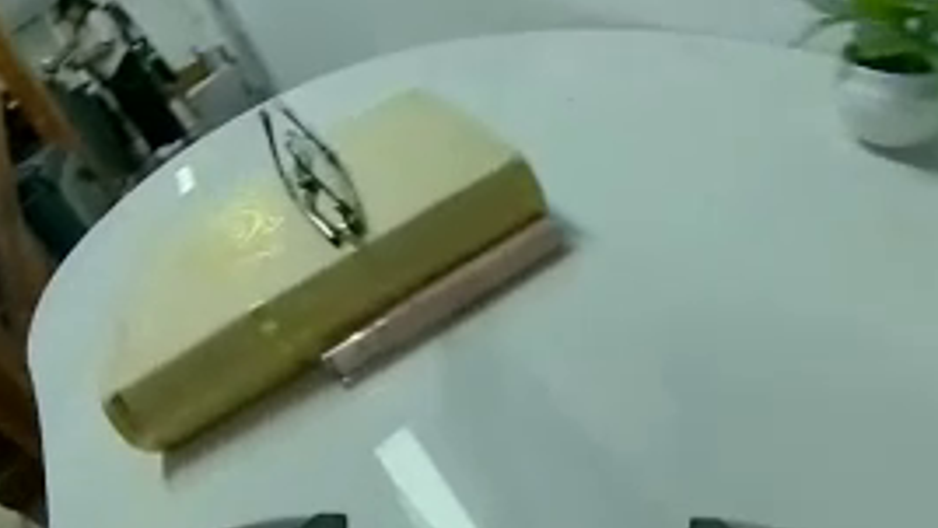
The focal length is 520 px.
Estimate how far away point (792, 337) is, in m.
0.172
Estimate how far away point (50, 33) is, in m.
3.249
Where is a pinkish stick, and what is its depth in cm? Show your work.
Location: (432, 295)
Edges: (331, 371), (563, 227)
Size in the image = sqrt((563 - 331)^2 + (371 - 227)^2) = 273 px
Actual size ≈ 12.4 cm
Depth = focal length * actual size / size in the image = 520 * 12.4 / 273 = 23.6 cm
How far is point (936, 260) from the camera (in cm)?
17.1
